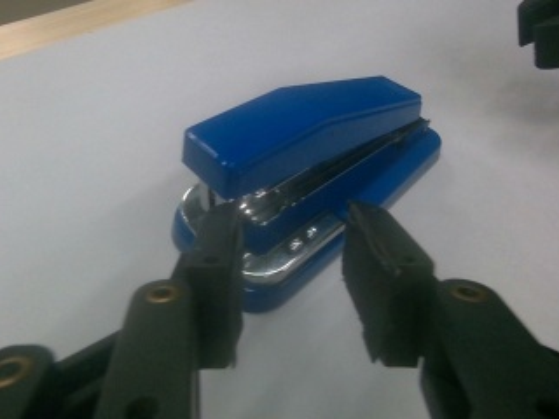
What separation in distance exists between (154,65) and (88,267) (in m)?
0.148

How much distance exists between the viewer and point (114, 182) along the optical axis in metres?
0.170

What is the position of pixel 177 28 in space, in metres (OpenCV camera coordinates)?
(-0.073, -0.130, 0.267)

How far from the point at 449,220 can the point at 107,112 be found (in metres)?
0.181

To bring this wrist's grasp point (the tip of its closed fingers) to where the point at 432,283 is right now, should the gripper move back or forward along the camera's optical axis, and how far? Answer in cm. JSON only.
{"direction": "back", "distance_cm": 4.1}

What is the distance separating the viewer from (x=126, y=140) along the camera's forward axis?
0.189 metres

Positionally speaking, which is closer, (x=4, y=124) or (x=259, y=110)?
(x=259, y=110)

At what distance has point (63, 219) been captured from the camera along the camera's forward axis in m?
0.154

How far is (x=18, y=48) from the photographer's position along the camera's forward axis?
27.7 cm

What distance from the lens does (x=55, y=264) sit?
14.0 centimetres

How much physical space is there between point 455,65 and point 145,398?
0.912 feet

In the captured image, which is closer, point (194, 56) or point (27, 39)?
point (194, 56)

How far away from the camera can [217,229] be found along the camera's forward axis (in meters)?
0.089

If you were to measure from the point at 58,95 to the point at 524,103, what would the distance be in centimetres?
27.5

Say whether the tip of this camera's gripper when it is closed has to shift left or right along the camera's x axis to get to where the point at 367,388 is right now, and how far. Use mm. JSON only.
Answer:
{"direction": "right", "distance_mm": 25}

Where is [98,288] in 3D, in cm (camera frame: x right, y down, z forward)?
(-6.7, 2.9, 13.6)

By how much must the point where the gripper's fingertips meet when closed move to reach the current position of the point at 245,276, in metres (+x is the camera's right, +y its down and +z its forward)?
(-0.014, 0.015, 0.014)

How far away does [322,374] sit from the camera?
0.124m

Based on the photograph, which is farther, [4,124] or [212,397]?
[4,124]

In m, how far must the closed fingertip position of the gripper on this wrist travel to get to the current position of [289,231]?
0.024

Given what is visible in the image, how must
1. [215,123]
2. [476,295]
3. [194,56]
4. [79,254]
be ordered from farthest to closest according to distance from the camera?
1. [194,56]
2. [79,254]
3. [215,123]
4. [476,295]

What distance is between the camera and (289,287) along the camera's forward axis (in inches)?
5.35

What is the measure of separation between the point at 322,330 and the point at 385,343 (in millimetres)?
59

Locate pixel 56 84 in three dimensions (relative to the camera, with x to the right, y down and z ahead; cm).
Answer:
(-13.1, -7.3, 21.4)

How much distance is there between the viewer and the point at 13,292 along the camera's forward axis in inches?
5.19

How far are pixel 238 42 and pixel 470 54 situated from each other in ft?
0.532

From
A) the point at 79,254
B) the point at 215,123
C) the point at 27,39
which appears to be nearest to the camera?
the point at 215,123
